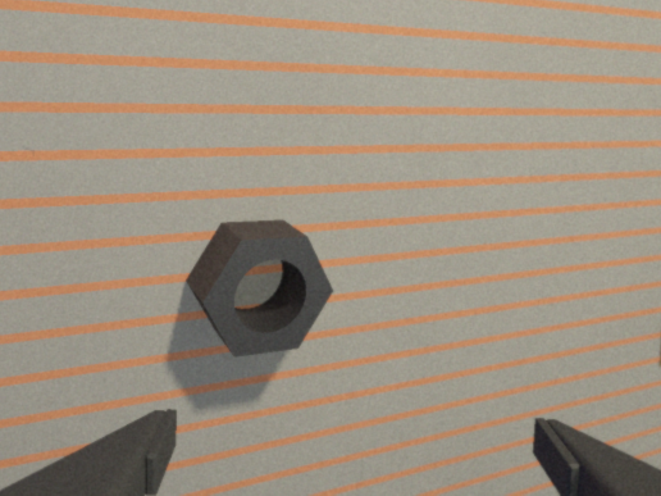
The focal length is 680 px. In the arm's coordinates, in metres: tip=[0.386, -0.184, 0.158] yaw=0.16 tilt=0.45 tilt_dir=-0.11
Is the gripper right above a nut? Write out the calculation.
Nut: pixel (282, 308)
Spot straight below the gripper: (189, 243)
Offset right in the picture ≈ 0.029 m
Offset up in the picture ≈ -0.022 m
Picture right, in the arm's axes = (cos(yaw), sin(yaw)) = (cos(0.16), sin(0.16)) = (0.987, 0.159)
Picture up, in the arm's axes = (-sin(yaw), cos(yaw)) = (-0.159, 0.987)
Move = offset right * picture right + offset up * picture up = 0.029 * (0.987, 0.159) + (-0.022) * (-0.159, 0.987) = (0.032, -0.017) m
New position = tip + move = (0.386, -0.184) + (0.032, -0.017) = (0.418, -0.201) m
Length of the move = sqrt(0.032^2 + (-0.017)^2) = 0.036 m
Lined up (within 0.02 m)? 0.036 >= 0.02, so no
